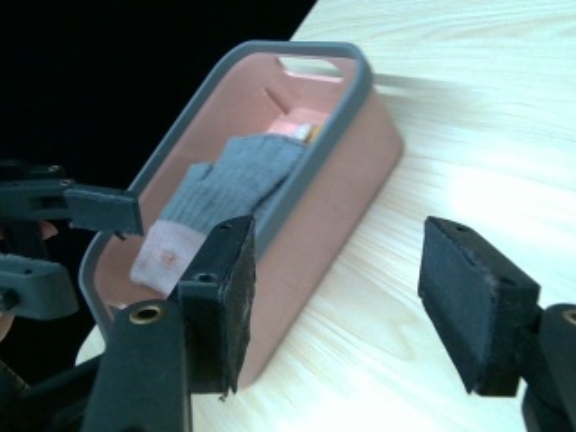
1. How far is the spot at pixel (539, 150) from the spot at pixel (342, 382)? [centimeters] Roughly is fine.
That's roughly 20 centimeters.
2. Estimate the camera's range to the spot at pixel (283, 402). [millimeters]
Roughly 276 millimeters from the viewpoint.
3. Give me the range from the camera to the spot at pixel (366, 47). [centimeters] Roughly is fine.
The camera is 41 centimeters from the spot at pixel (366, 47).
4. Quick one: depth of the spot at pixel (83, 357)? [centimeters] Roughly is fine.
I'd say 45 centimeters.
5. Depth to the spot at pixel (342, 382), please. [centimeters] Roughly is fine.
Roughly 26 centimeters.
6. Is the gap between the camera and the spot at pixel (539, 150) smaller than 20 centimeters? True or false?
False.
